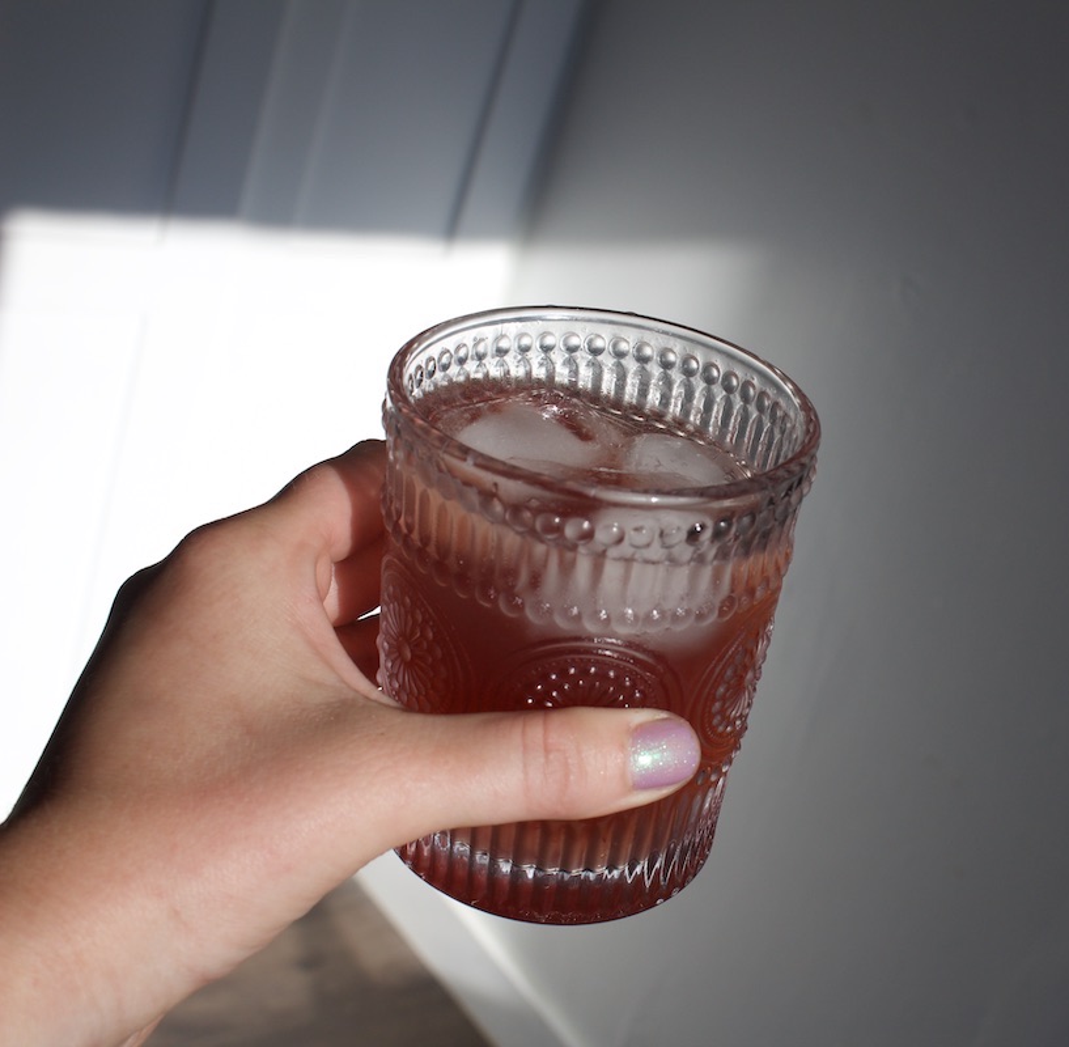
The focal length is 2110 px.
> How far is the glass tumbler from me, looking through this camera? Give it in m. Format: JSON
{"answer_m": 0.391}
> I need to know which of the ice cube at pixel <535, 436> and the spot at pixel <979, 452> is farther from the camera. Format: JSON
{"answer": "spot at pixel <979, 452>"}
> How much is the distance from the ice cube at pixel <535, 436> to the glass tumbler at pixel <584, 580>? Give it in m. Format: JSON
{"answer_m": 0.045}
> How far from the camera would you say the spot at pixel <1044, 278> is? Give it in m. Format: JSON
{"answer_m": 0.527}
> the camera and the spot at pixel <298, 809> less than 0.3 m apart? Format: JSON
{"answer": false}
